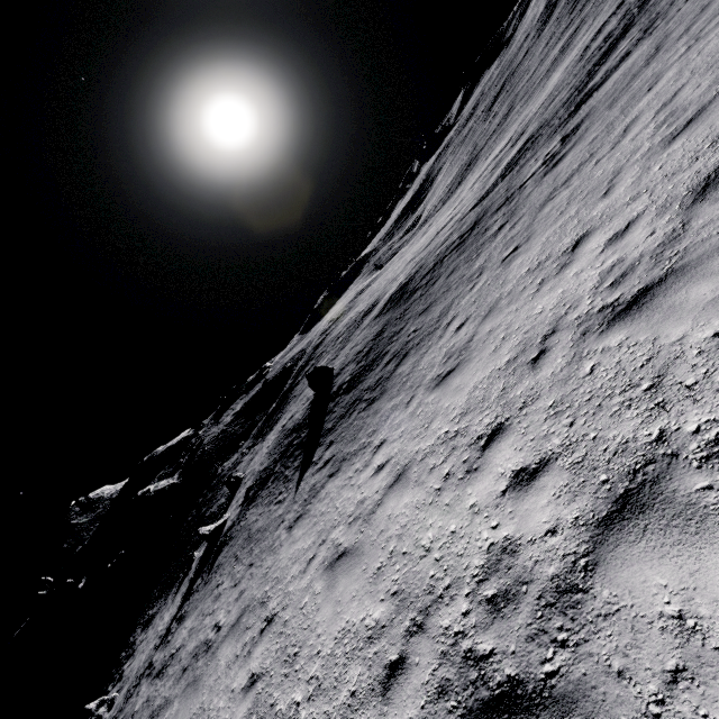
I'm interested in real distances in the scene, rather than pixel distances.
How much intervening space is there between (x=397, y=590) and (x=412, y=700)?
121cm

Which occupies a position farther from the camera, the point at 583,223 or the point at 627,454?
the point at 583,223

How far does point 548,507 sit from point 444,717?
6.07 ft

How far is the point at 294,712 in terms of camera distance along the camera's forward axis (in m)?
4.40

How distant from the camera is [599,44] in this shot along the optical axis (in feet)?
54.8

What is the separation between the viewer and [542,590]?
110 inches

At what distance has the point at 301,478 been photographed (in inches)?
490

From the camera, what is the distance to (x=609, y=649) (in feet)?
7.13

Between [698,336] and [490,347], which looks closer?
[698,336]

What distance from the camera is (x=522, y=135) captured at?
20.1 meters

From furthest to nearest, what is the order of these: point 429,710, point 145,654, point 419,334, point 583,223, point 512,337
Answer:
point 145,654 > point 419,334 > point 583,223 > point 512,337 > point 429,710

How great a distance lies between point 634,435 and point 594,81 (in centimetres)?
1625

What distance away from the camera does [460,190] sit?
2800cm

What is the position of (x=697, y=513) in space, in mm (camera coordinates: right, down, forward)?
(2113, 967, 2250)

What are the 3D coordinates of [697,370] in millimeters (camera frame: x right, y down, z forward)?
(2740, 87, 2918)

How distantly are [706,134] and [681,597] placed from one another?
629 centimetres

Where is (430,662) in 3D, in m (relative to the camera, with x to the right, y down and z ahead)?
(0.64, 2.72, 3.23)

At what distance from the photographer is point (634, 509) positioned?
8.55ft

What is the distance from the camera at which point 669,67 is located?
8203mm

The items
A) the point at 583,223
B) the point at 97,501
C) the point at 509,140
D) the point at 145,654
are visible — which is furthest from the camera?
the point at 97,501

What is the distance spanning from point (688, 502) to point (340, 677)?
4.00 m

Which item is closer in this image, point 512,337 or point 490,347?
point 512,337

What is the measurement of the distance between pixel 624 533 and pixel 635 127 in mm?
8928
